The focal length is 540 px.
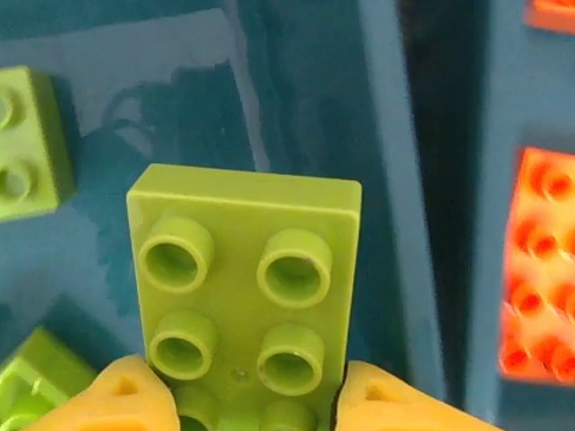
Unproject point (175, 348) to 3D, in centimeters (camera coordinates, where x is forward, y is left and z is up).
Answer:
(8.3, 1.7, -2.0)

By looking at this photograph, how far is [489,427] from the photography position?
0.072 meters

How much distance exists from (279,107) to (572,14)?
7.5 centimetres

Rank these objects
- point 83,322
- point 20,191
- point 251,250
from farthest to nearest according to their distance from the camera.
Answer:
point 83,322 > point 20,191 > point 251,250

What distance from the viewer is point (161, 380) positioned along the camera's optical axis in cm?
8.5

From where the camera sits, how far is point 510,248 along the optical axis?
0.149 metres

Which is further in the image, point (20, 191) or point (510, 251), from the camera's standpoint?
point (510, 251)

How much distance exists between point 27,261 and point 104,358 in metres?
0.033

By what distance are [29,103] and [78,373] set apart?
6.9 centimetres

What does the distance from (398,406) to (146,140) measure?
0.092 metres

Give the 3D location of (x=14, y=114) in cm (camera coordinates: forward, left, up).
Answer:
(11.3, 5.9, 2.2)

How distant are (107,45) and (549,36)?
117 millimetres

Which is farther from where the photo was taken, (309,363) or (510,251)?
(510,251)

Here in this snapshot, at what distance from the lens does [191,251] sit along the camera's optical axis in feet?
0.229

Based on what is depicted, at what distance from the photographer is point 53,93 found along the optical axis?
0.423 feet

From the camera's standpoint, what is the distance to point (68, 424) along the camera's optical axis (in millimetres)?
69

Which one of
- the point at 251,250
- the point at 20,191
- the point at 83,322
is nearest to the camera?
the point at 251,250

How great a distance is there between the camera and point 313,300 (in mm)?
71

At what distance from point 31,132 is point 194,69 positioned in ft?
0.138

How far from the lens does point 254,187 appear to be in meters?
0.073

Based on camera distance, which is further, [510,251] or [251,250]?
[510,251]

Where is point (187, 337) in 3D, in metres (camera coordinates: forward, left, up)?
(0.077, 0.014, -0.017)

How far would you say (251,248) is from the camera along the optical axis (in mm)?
73
